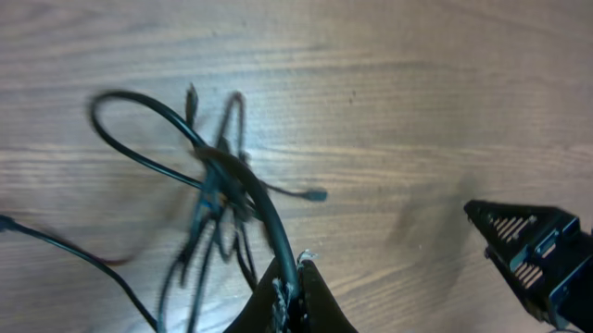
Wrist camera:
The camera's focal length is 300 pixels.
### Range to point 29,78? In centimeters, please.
I'd say 25.1 centimeters.

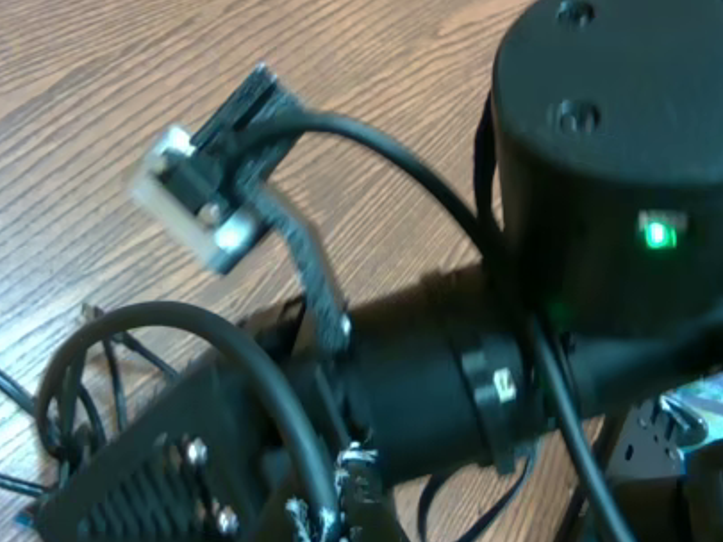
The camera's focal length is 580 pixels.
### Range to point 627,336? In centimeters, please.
I'd say 14.3 centimeters.

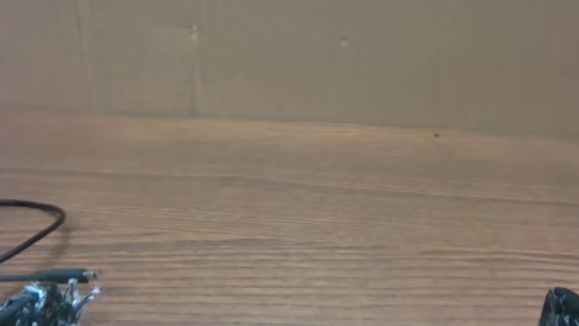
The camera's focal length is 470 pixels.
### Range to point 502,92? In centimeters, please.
I'd say 59.3 centimeters.

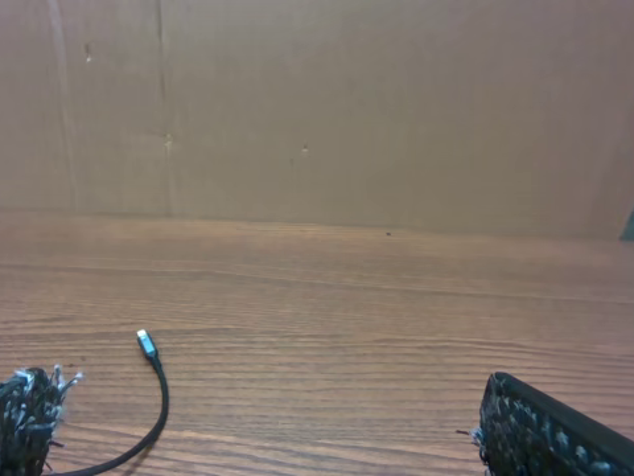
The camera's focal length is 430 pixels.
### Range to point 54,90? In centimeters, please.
I'd say 54.6 centimeters.

